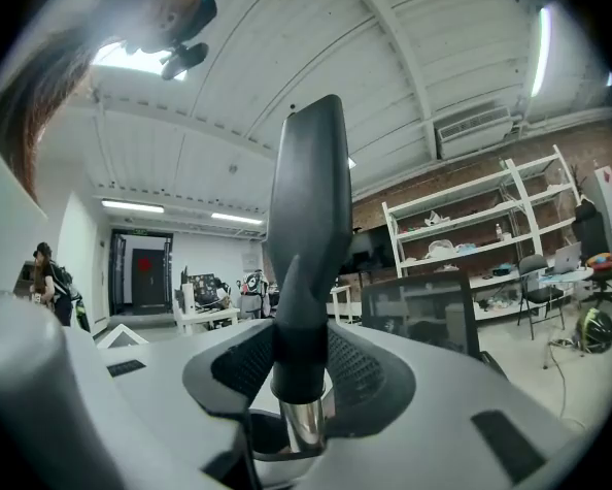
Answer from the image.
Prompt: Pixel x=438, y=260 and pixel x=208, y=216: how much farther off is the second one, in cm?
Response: 226 centimetres

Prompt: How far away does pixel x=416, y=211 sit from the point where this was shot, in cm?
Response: 247 centimetres

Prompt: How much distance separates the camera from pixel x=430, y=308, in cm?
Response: 53 centimetres

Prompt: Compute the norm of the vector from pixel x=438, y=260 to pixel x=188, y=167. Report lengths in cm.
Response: 416 centimetres

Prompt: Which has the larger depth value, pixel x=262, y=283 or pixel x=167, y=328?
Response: pixel x=167, y=328

